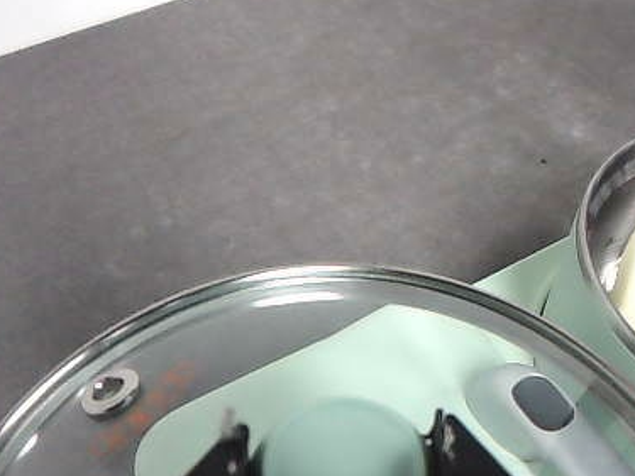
Query: What's the range from the camera to the spot at pixel (x=122, y=346)?
1. 9.7 cm
2. 5.0 cm
3. 18.9 cm
4. 36.5 cm
Result: 3. 18.9 cm
Query: Which sits further from the lens, the spot at pixel (x=122, y=168) or the spot at pixel (x=522, y=456)?
1. the spot at pixel (x=122, y=168)
2. the spot at pixel (x=522, y=456)
Result: 1. the spot at pixel (x=122, y=168)
Query: Taking depth into account, what's the distance between the spot at pixel (x=295, y=470) and the spot at pixel (x=381, y=461) (cm)?
Result: 1.3 cm
Query: How far back from the lens is the spot at pixel (x=295, y=470)?
1. 18.1 cm
2. 11.2 cm
Result: 2. 11.2 cm
Query: Looking at this photo, what's the depth of the spot at pixel (x=381, y=461)?
1. 19.2 cm
2. 11.4 cm
Result: 2. 11.4 cm
Query: How far away does the spot at pixel (x=393, y=116) sit from the point where this was shot?
1. 54.9 cm
2. 429.0 cm
3. 108.9 cm
4. 216.2 cm
Result: 1. 54.9 cm
Query: Measure how far the spot at pixel (x=122, y=346) and the spot at pixel (x=393, y=116) are from each other.
1. 78.8 cm
2. 39.1 cm
Result: 2. 39.1 cm
Query: Tell me if the spot at pixel (x=493, y=46) is beyond 30 cm from the camera.
1. No
2. Yes
Result: 2. Yes
